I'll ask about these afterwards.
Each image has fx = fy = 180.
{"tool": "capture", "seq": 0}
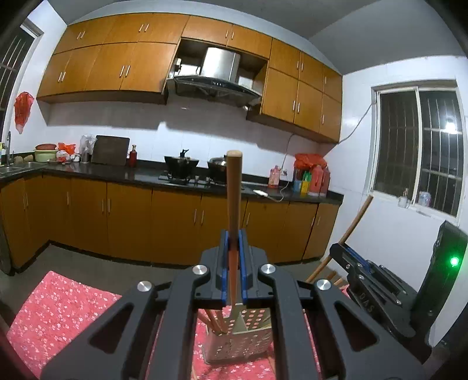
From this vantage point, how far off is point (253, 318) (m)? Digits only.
0.279

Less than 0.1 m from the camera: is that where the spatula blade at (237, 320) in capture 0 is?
no

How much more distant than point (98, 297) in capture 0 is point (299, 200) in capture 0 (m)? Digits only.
1.334

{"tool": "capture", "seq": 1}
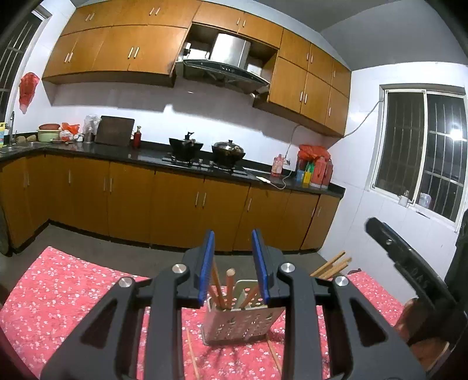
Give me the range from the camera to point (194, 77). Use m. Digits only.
1.513

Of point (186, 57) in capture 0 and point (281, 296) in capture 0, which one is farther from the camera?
point (186, 57) in capture 0

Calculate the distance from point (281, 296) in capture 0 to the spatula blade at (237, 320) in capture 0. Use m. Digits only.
0.293

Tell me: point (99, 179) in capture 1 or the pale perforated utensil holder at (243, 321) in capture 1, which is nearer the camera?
pale perforated utensil holder at (243, 321) in capture 1

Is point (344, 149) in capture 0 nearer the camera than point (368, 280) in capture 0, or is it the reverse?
point (368, 280) in capture 0

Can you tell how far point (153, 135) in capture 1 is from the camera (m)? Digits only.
1.662

